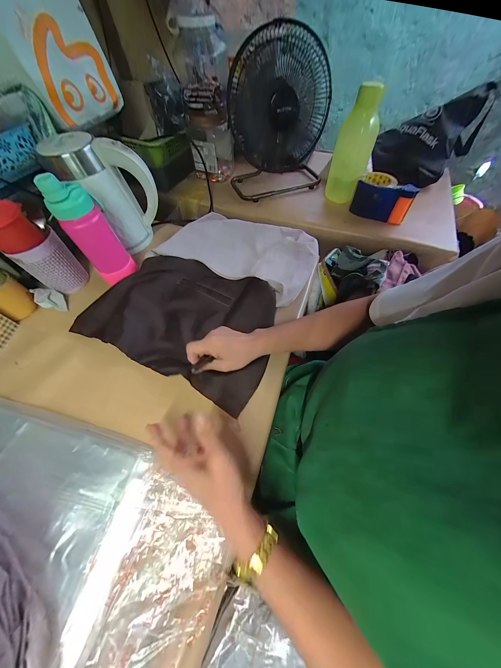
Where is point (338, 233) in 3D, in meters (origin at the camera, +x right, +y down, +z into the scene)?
(0.260, -0.294, 0.639)

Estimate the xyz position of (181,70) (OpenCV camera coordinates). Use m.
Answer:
(-0.203, -0.776, 0.641)

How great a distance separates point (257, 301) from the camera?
1.368ft

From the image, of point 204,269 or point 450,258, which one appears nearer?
point 204,269

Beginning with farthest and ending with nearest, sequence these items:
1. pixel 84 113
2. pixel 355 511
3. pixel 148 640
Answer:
pixel 84 113
pixel 148 640
pixel 355 511

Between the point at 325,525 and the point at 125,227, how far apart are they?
64.8cm

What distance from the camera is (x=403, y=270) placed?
1.688 ft

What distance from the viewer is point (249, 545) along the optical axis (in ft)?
0.684

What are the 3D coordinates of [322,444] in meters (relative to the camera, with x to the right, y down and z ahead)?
(0.076, 0.117, 0.229)

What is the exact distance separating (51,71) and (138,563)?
867 millimetres

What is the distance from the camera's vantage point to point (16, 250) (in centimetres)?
39.7

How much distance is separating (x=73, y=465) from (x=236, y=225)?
60.6 cm

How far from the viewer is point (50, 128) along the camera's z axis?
45.3 cm

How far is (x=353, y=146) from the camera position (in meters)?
0.617

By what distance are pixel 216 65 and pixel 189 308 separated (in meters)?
0.664

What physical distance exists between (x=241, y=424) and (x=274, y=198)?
2.257 feet

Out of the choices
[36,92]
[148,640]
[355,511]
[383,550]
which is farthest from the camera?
[36,92]

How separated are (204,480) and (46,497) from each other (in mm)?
237

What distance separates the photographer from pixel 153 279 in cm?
46.8

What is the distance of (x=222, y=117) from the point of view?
2.146ft

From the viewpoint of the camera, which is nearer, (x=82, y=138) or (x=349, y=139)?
(x=82, y=138)

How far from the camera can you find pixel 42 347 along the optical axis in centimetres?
43.1

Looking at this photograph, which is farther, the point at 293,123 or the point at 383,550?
the point at 293,123
